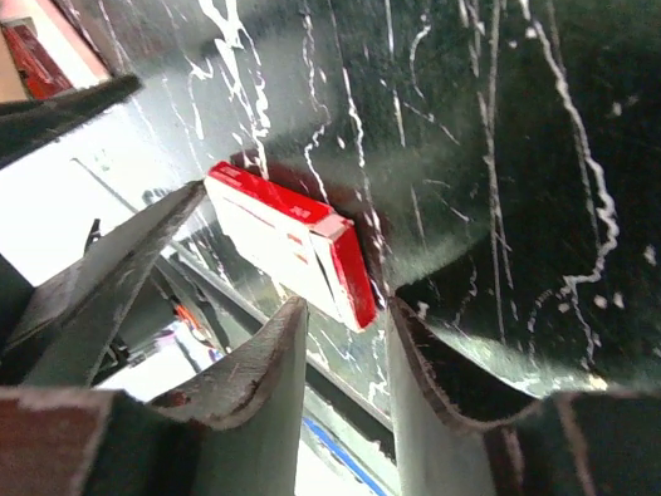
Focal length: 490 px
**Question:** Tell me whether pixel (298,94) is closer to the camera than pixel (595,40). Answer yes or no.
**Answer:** no

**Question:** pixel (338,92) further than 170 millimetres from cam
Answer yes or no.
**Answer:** no

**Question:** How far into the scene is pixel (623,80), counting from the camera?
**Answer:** 62 millimetres

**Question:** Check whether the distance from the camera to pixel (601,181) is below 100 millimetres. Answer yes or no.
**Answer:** yes

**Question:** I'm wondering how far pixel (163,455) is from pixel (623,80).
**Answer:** 69 millimetres

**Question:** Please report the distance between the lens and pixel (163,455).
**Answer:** 40 millimetres

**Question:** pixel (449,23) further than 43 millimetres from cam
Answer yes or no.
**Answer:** yes

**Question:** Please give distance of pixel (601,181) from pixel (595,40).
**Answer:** 21 millimetres

